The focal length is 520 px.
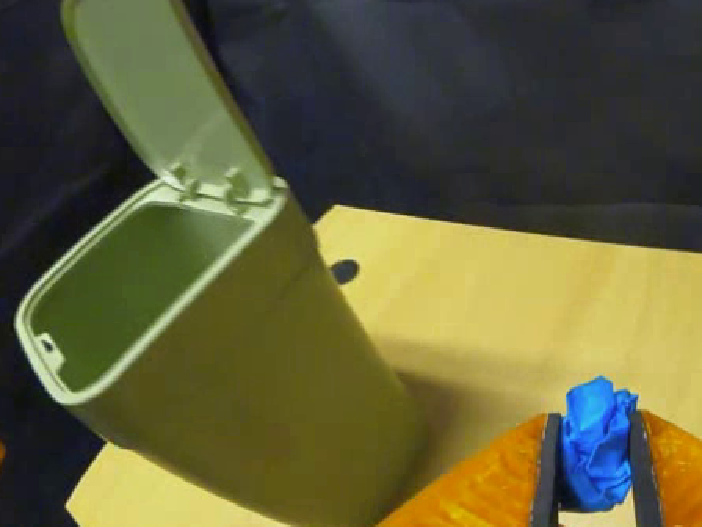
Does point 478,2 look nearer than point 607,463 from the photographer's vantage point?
No

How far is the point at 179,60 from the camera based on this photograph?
0.829 feet

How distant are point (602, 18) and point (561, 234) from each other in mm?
388

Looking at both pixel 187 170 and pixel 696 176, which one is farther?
pixel 696 176

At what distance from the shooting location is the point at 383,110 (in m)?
0.815

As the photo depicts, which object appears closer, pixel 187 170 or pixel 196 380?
pixel 196 380

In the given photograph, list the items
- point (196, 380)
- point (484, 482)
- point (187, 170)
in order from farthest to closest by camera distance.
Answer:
point (187, 170) → point (196, 380) → point (484, 482)

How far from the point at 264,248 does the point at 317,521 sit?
0.215 m

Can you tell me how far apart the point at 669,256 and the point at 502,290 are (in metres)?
0.194

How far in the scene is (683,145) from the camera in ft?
1.741

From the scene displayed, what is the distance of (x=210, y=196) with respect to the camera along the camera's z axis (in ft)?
1.116

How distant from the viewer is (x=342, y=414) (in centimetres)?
33.1

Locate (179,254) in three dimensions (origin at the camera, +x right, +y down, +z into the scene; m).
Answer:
(-0.144, -0.005, 0.404)

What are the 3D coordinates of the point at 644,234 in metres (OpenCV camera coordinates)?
(0.422, -0.048, 0.658)

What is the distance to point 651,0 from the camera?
0.445m

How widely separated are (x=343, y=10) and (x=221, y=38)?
1.180ft

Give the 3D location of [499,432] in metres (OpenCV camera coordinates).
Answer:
(0.116, 0.166, 0.413)

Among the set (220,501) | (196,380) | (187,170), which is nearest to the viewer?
(196,380)

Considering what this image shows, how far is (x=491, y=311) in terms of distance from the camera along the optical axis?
53.3 centimetres

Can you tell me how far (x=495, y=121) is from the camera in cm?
69.3

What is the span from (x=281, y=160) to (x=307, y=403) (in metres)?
0.822

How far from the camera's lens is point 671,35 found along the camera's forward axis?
45.4 centimetres

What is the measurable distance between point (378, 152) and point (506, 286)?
1.409 ft
